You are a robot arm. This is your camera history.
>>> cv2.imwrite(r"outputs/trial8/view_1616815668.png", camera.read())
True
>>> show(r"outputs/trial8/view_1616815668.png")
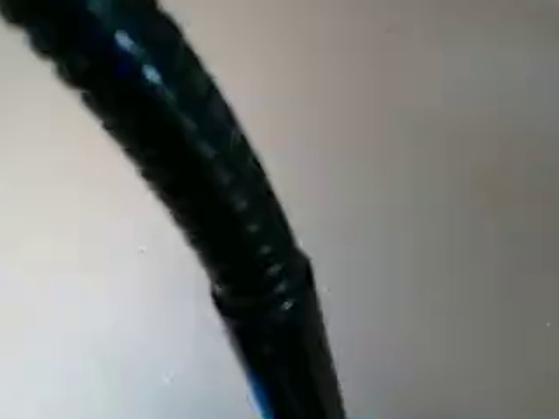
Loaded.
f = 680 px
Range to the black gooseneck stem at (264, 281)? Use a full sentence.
The camera's distance to the black gooseneck stem at (264, 281) comes out to 0.074 metres.
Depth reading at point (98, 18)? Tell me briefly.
Point (98, 18) appears at a camera distance of 0.057 metres.
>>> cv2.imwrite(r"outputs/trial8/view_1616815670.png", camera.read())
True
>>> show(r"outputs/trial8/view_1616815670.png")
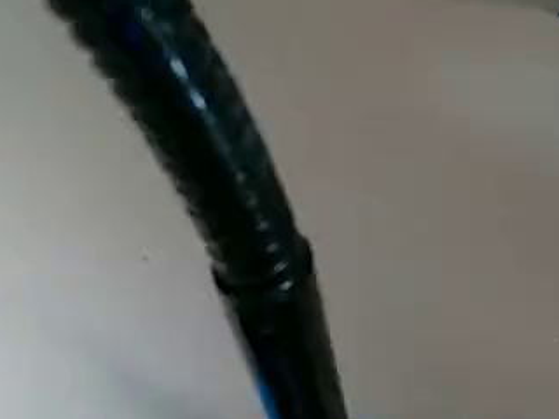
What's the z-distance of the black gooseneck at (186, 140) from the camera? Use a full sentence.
The black gooseneck at (186, 140) appears at a camera distance of 0.064 metres.
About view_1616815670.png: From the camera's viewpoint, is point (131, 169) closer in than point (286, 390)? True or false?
False
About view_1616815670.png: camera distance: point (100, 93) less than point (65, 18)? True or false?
False
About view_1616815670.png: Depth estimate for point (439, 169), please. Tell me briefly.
The range from the camera to point (439, 169) is 0.265 metres.
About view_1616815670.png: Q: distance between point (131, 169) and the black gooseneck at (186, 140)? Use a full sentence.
The black gooseneck at (186, 140) lies at a distance from point (131, 169) of about 0.252 metres.
